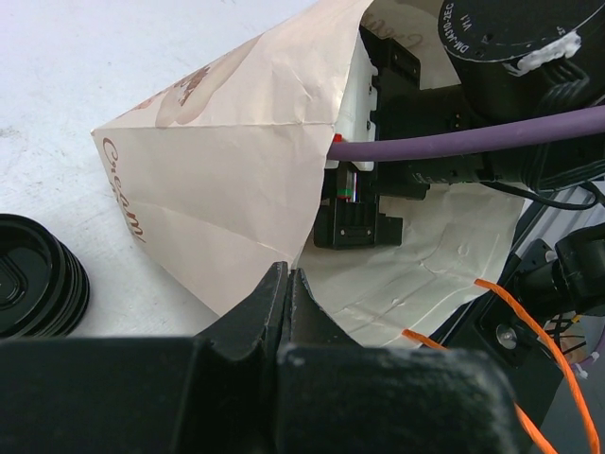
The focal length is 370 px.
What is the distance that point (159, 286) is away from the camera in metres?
0.348

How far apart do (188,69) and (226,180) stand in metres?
0.380

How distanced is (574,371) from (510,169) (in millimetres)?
419

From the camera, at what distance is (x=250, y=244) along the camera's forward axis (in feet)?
0.522

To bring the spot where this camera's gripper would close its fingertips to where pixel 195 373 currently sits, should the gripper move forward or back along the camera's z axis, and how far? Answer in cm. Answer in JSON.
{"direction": "back", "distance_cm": 11.3}

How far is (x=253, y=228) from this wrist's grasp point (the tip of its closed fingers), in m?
0.024

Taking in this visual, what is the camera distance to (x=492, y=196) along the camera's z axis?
24.2cm

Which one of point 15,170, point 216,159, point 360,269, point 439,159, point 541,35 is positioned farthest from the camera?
point 15,170

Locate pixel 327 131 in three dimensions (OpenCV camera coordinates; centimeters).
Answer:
(0.9, -3.3, 12.3)

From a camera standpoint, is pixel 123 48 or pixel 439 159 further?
pixel 123 48

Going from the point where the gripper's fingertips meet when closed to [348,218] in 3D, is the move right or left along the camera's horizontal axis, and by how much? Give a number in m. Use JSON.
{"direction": "right", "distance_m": 0.033}

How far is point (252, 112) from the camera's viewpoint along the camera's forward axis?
0.465 ft

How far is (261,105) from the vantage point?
0.457 feet

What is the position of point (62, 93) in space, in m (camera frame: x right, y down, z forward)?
(-0.260, -0.151, 0.402)

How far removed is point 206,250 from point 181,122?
0.062 meters

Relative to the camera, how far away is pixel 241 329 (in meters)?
0.083

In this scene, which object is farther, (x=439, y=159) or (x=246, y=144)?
(x=439, y=159)

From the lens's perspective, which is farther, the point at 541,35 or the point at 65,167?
the point at 65,167

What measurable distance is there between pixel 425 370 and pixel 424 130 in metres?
0.183

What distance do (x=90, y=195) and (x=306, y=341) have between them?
361mm

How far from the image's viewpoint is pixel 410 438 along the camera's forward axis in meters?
0.028

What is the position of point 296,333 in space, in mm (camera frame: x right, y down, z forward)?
(-1, 22, 80)

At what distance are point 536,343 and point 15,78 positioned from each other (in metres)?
0.671

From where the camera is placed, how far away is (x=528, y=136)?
4.59 inches

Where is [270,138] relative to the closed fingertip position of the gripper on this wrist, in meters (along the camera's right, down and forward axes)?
(-0.006, -0.051, -0.012)

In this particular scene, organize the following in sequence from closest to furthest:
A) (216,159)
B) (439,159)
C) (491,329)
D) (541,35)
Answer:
(541,35)
(216,159)
(439,159)
(491,329)

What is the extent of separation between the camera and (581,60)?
12.2cm
